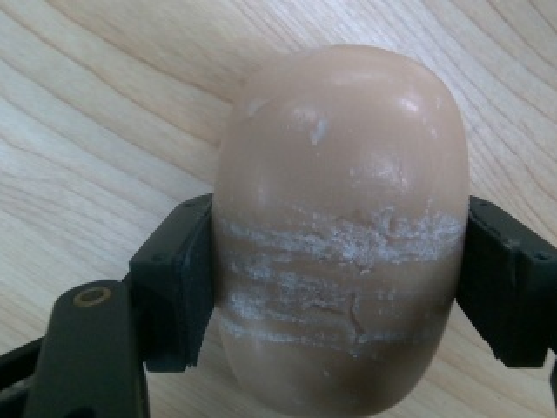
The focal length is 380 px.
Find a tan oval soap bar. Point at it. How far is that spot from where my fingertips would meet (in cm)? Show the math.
Where the fingertips would meet: at (340, 237), depth ≈ 11.2 cm
Tan oval soap bar: at (340, 209), depth ≈ 6.8 cm
Ahead = object depth − fingertip depth = 6.8 − 11.2 = -4.4 cm
Right of the fingertips ≈ -0.4 cm
Down from the fingertips ≈ -0.8 cm
Straight-line distance = √(ahead² + right² + down²) = √((-4.4)² + (-0.4)² + (-0.8)²) = 4.5 cm
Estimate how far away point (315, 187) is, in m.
0.067
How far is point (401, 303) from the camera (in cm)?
7.4
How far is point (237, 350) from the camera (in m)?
0.080
